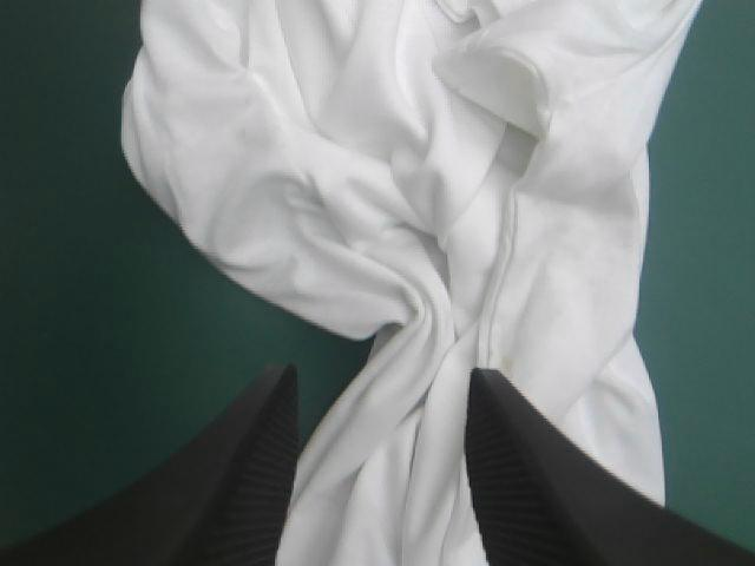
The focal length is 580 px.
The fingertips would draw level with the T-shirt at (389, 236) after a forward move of 13 cm.
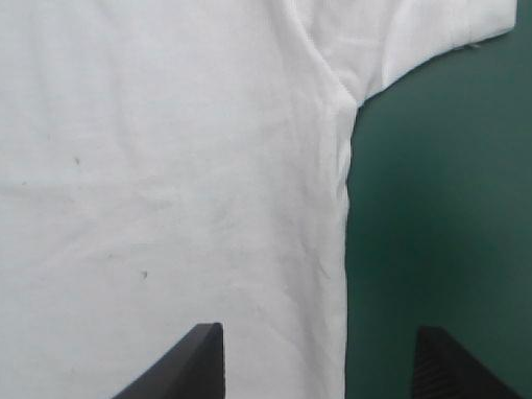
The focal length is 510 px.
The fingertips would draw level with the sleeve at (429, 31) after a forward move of 9 cm.
